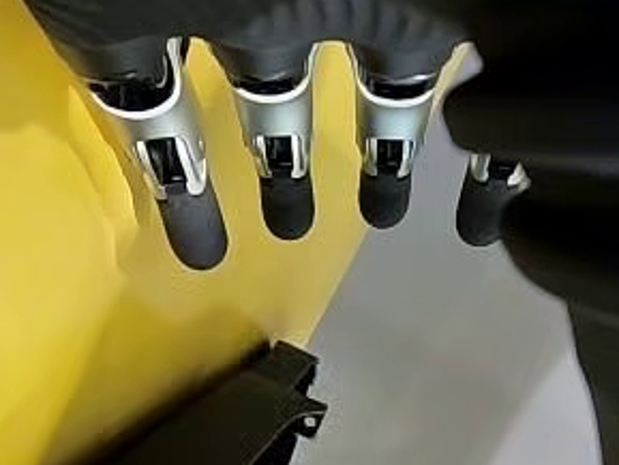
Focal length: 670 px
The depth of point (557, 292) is 2.6 inches.
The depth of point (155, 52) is 4.6 inches.
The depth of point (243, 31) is 3.8 inches.
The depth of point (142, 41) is 4.3 inches.
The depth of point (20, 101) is 5.7 inches.
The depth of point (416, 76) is 5.7 inches.
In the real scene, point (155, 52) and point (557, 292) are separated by 3.1 inches, point to point.
